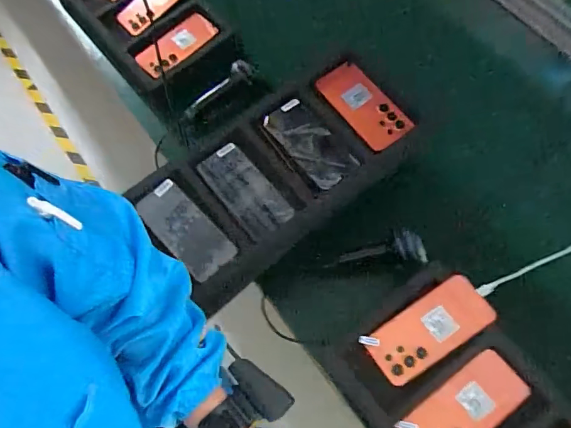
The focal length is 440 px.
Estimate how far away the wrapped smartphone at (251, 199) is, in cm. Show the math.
Edge pixels: (216, 150), (279, 230)
Actual size across the line of sight: about 15.9 cm
Apparent size = sqrt((279 - 216)^2 + (230 - 150)^2) = 102 px
Depth = focal length * actual size / apparent size = 440 * 15.9 / 102 = 68.6 cm
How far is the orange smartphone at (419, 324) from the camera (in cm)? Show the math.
Edge pixels: (377, 365), (479, 294)
Actual size across the line of sight: about 17.6 cm
Apparent size = sqrt((479 - 377)^2 + (365 - 294)^2) = 124 px
Depth = focal length * actual size / apparent size = 440 * 17.6 / 124 = 62.5 cm
